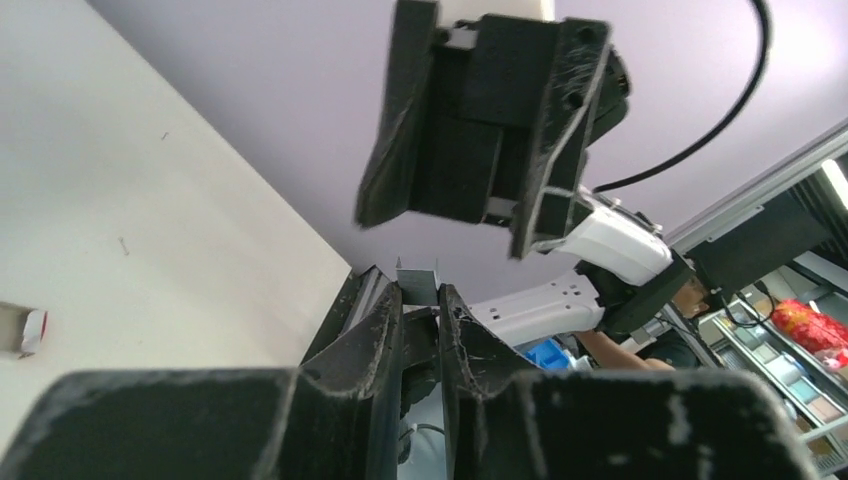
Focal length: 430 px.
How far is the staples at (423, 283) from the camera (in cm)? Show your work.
Physical span ≈ 1.3 cm
Opposite edges: (397, 280), (438, 286)
Span in the image = sqrt((438 - 397)^2 + (286 - 280)^2) = 41 px
Depth = focal length * physical span / span in the image = 430 * 1.3 / 41 = 13.6 cm
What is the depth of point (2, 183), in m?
0.362
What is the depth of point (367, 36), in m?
0.662
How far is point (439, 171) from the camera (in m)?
0.213
